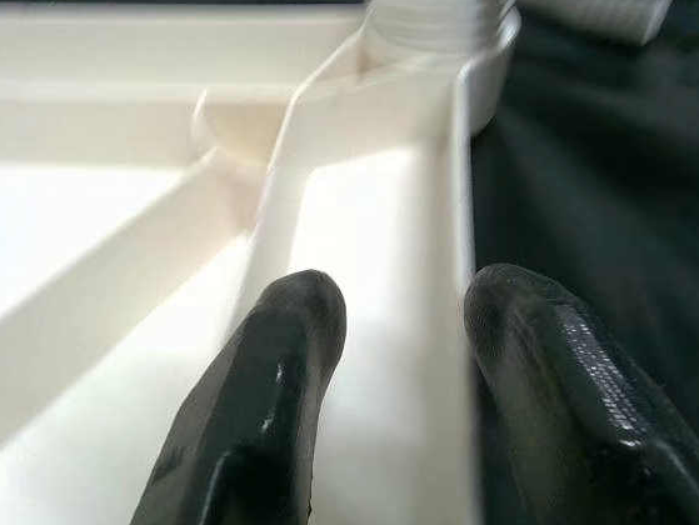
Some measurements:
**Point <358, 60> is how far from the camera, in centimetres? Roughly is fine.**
20 cm

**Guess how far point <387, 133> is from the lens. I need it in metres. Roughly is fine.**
0.20 m

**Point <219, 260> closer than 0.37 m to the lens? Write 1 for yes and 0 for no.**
1

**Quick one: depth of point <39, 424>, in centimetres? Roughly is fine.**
14 cm

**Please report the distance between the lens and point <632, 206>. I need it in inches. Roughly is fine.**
8 in

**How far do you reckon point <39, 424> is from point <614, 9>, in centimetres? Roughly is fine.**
32 cm

